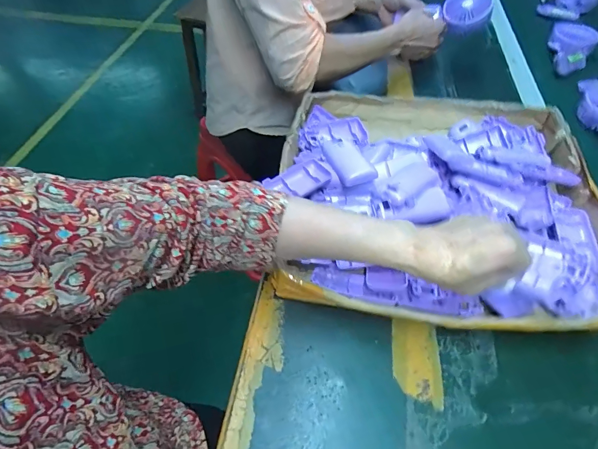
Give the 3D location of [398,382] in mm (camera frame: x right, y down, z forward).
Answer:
(102, 164, 391)

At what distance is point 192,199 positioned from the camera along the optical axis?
0.320 metres

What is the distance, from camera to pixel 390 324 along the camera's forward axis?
0.432 metres

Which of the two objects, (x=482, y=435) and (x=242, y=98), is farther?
(x=242, y=98)

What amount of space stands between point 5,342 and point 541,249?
0.507 m

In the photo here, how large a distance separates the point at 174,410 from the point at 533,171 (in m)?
0.579

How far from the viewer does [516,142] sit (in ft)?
1.930

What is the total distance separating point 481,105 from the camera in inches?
24.88

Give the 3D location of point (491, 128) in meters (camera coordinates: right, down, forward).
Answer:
(0.304, -0.151, 0.602)

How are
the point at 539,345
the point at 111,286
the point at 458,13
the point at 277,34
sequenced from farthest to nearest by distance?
the point at 458,13 → the point at 277,34 → the point at 539,345 → the point at 111,286

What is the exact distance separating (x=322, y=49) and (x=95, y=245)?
52.1 centimetres

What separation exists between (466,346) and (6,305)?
0.415m

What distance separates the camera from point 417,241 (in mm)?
333

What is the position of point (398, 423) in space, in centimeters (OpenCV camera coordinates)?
(9.6, 19.2, 36.7)

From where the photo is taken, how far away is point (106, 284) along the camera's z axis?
24.6cm

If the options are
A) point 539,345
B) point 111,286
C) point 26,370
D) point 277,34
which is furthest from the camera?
point 277,34

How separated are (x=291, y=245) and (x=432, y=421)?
223mm

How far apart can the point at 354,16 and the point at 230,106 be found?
37.1cm

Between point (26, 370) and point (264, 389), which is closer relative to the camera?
point (26, 370)

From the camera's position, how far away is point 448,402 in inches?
15.01

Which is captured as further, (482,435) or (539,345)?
(539,345)

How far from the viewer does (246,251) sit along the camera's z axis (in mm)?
348

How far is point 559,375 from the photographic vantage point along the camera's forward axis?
1.310 ft
